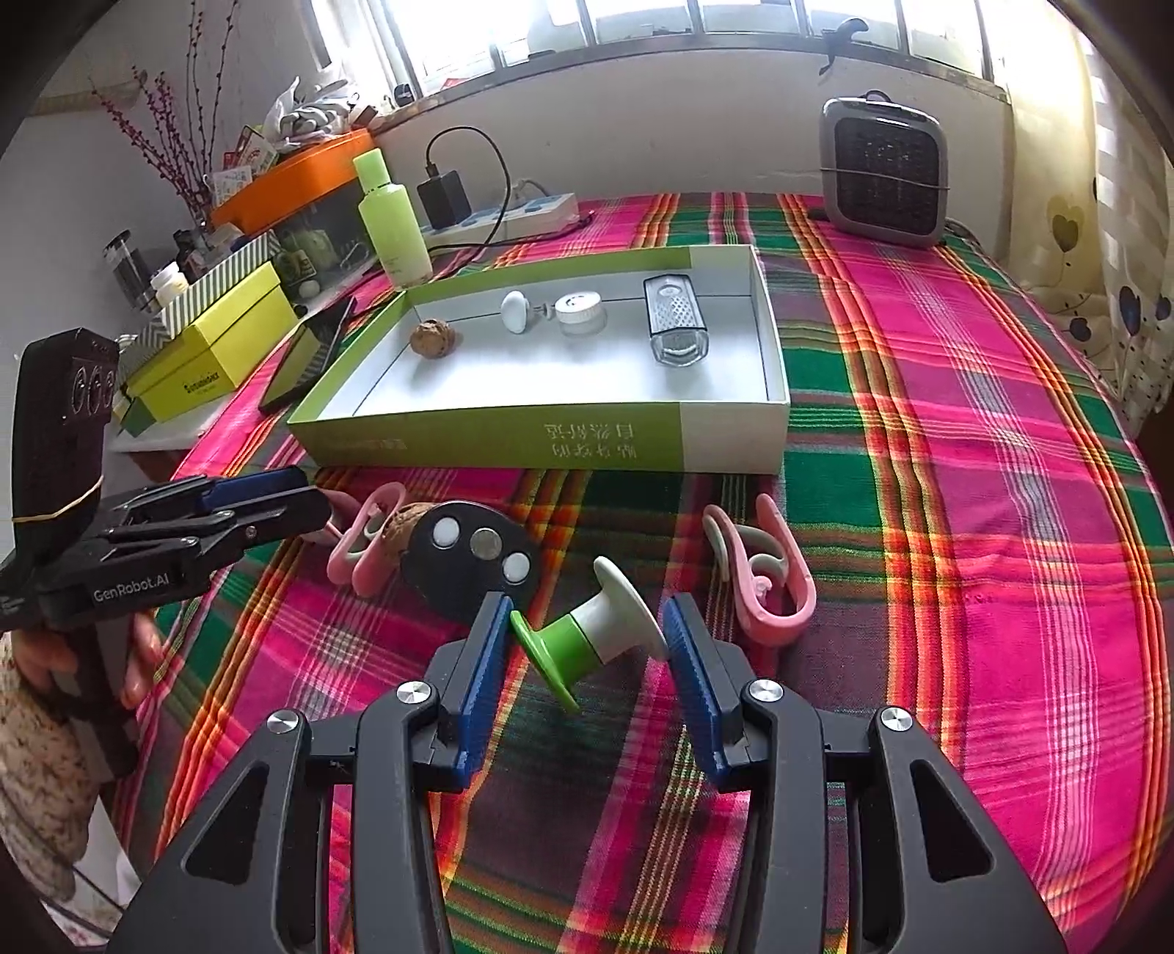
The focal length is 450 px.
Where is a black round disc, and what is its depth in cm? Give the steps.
Pixel: (469, 562)
Edge pixels: (408, 541), (535, 587)
Size in the image = √((535 - 408)² + (587 - 541)²) = 135 px
Actual size ≈ 4.5 cm
Depth = focal length × actual size / size in the image = 450 × 4.5 / 135 = 15.0 cm
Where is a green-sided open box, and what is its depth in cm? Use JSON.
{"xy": [543, 441], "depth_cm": 17.4}
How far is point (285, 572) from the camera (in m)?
0.186
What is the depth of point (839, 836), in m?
0.079
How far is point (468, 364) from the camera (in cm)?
25.9
